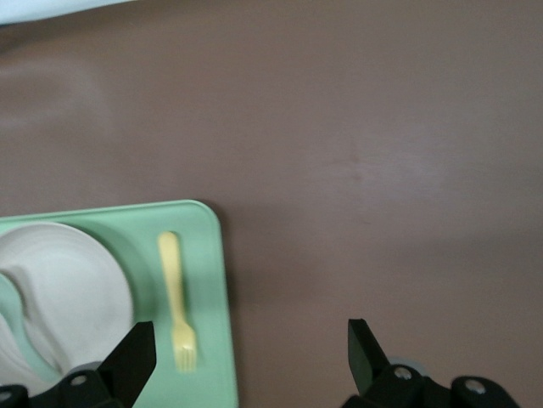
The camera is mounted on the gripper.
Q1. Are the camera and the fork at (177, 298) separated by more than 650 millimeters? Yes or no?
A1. No

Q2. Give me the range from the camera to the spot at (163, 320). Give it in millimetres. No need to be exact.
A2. I'd estimate 377 millimeters.

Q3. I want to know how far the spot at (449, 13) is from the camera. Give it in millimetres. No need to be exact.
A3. The depth is 356 millimeters.

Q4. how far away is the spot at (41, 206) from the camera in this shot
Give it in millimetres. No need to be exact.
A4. Roughly 385 millimeters from the viewpoint.

